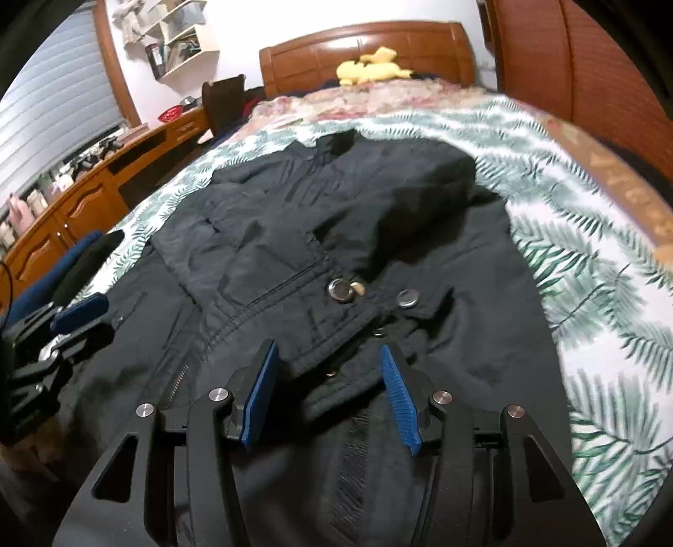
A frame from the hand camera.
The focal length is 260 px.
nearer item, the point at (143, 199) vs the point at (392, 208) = The point at (392, 208)
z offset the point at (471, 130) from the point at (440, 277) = 27.6 cm
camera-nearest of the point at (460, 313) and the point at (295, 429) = The point at (295, 429)
